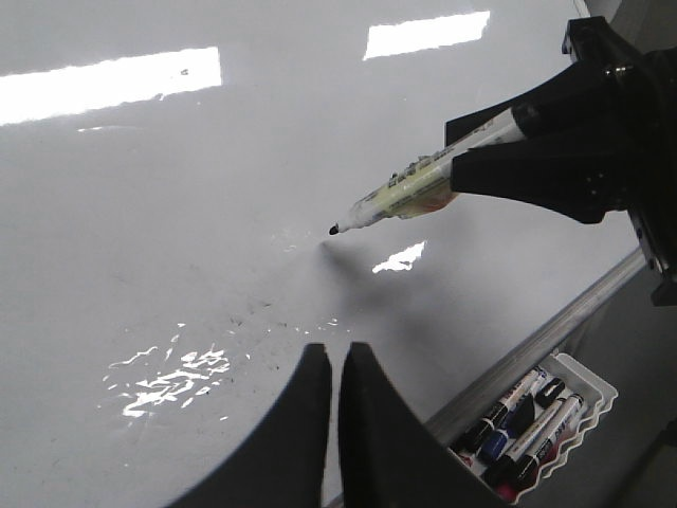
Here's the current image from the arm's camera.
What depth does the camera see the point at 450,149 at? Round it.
10 inches.

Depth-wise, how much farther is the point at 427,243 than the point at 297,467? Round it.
12 inches.

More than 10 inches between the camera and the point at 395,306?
Yes.

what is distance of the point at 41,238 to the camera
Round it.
9 inches.

